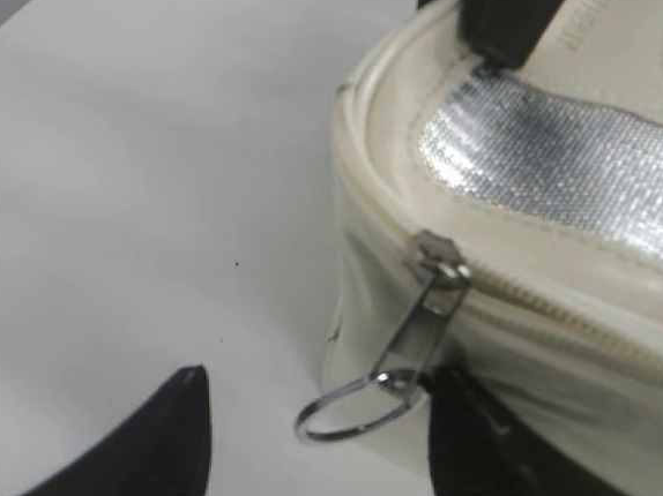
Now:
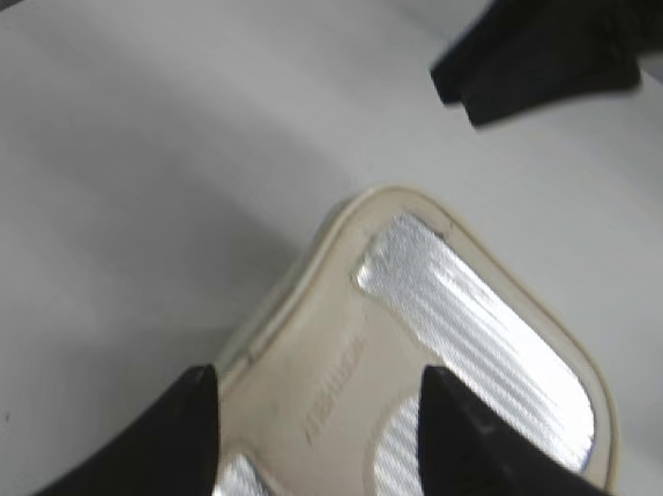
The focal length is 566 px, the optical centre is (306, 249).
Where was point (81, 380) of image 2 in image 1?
[285, 238]
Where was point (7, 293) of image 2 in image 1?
[191, 170]
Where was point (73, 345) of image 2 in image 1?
[268, 207]
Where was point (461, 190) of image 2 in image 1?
out of view
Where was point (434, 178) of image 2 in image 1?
out of view
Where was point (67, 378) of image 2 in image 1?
[271, 239]
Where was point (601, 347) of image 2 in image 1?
out of view
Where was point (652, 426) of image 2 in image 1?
out of view
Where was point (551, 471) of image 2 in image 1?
on the gripper
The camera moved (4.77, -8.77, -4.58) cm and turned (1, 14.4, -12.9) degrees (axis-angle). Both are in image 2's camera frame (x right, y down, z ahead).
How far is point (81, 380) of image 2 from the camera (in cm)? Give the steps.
In image 1: (285, 238)
Lens distortion: small
Without the rotation = (285, 238) rotated by (-1, -14.4, 12.9) degrees = (141, 227)
Parallax in y = 227 - 380 = -153 px
Pixels from centre = 227 - 249 = -22 px
Depth = (focal length * move down - pixels from centre * move ahead) / parallax = (566 * (-8.77) - (-22) * (-4.58)) / (-153) = (-4963.82 - 100.76) / (-153) = -5064.58 / (-153) = 33.1 cm
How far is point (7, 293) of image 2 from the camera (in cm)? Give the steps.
In image 1: (191, 170)
Lens distortion: small
Without the rotation = (191, 170) rotated by (-1, -14.4, 12.9) degrees = (55, 131)
Parallax in y = 131 - 293 = -162 px
Pixels from centre = 131 - 249 = -118 px
Depth = (focal length * move down - pixels from centre * move ahead) / parallax = (566 * (-8.77) - (-118) * (-4.58)) / (-162) = (-4963.82 - 540.44) / (-162) = -5504.26 / (-162) = 34.0 cm
